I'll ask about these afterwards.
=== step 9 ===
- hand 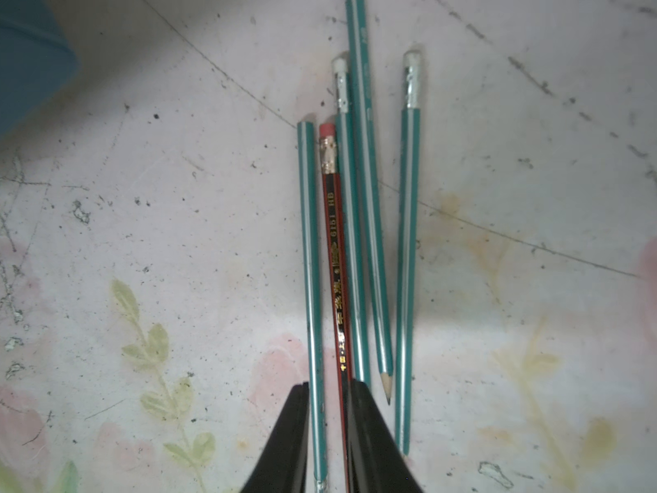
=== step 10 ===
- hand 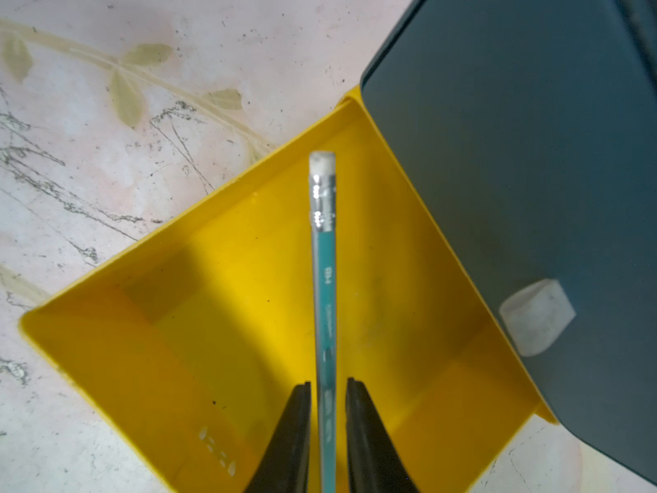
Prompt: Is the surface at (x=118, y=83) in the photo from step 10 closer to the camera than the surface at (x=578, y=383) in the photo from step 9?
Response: Nope

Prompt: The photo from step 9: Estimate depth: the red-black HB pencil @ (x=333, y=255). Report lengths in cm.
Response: About 12.6 centimetres

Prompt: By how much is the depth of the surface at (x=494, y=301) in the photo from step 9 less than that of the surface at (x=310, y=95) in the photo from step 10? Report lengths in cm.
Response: 5.9 centimetres

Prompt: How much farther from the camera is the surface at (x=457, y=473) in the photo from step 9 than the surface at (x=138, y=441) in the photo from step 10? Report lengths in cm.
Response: 4.6 centimetres

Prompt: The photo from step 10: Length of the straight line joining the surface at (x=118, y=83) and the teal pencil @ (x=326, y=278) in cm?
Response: About 16.4 centimetres

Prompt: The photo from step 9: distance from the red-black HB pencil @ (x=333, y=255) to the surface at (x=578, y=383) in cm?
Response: About 11.9 centimetres

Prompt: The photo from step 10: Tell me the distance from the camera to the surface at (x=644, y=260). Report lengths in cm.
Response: About 6.5 centimetres

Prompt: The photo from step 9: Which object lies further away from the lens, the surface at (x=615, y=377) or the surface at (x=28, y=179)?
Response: The surface at (x=28, y=179)

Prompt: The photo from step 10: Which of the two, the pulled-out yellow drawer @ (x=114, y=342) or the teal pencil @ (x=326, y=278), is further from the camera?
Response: The pulled-out yellow drawer

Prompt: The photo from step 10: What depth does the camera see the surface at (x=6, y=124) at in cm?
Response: About 13.5 centimetres

